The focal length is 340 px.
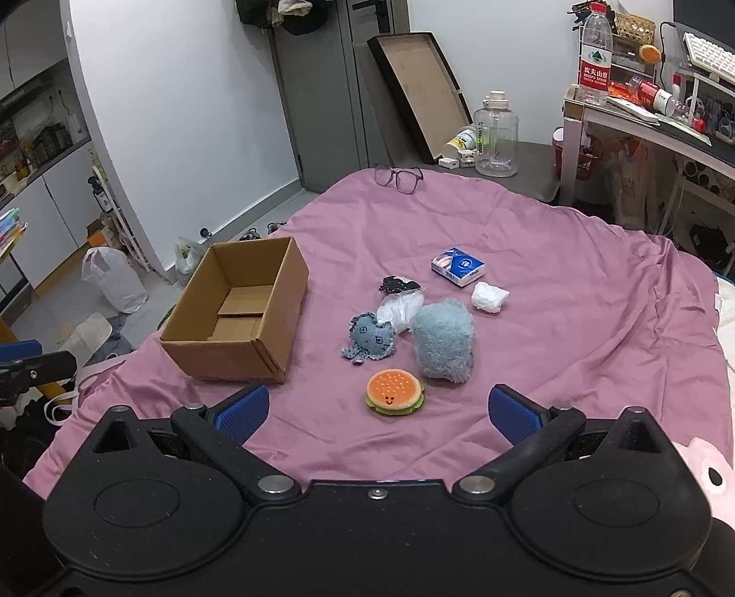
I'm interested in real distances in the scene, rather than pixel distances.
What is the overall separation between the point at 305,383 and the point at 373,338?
105 mm

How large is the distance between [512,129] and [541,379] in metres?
0.66

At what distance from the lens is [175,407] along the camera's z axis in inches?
15.89

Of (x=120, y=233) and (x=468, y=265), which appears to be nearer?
(x=468, y=265)

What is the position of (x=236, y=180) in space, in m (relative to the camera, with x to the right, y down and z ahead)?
(-0.697, -0.603, 1.515)

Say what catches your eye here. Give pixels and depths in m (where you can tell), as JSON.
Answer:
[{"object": "blue tissue pack", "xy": [458, 267], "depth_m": 0.508}, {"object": "water jug", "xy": [496, 138]}, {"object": "white wad", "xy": [489, 296], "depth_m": 0.439}, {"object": "pink plush", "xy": [703, 464]}, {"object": "orange burger plush", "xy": [394, 393], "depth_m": 0.360}, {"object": "purple bedspread", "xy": [551, 285], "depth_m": 0.474}]

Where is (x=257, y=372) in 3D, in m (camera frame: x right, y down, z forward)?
(-0.151, 0.087, 0.405)

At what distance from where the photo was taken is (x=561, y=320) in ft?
1.39

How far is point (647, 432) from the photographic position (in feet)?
0.21

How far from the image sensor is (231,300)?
54.9 centimetres

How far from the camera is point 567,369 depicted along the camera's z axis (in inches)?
13.67

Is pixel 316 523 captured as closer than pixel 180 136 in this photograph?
Yes

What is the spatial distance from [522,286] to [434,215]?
0.24 meters

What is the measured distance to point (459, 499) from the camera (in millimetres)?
53

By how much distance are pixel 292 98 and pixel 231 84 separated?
1.143 ft

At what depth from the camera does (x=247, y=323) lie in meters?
0.51

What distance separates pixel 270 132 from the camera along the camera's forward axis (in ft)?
5.12

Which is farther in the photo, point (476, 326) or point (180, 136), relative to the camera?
point (180, 136)
